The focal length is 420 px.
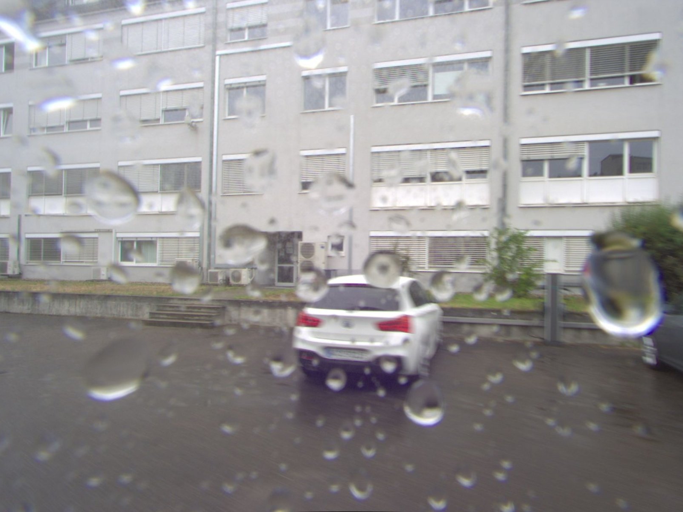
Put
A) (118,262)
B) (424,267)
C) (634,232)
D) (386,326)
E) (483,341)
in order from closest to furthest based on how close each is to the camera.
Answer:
(386,326), (483,341), (634,232), (424,267), (118,262)

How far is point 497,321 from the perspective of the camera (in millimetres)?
9272

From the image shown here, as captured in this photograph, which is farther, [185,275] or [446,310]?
[185,275]

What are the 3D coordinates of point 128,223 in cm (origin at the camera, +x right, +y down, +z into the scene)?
(-946, -137, 1879)

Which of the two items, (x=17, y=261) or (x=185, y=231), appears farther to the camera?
(x=17, y=261)

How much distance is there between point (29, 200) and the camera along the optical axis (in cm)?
2046

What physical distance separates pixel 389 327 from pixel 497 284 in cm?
870

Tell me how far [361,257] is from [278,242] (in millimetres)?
4563

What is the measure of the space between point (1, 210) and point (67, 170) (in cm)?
477

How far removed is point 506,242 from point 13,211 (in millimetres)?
22991

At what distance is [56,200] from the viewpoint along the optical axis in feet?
66.3

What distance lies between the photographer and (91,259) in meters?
19.4

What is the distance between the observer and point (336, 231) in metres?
16.1

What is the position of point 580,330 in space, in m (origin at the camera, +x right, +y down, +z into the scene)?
(5.11, 1.52, 8.84)

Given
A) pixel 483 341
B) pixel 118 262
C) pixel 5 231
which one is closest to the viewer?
pixel 483 341

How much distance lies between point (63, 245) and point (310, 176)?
12.4 metres

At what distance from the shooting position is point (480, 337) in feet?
30.7

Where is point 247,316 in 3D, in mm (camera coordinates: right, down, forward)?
(-2444, 1525, 10988)

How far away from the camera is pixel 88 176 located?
19.6 m

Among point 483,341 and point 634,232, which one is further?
point 634,232

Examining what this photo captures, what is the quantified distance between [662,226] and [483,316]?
442 centimetres

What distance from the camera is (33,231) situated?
2029 cm

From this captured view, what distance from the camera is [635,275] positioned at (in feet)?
33.3
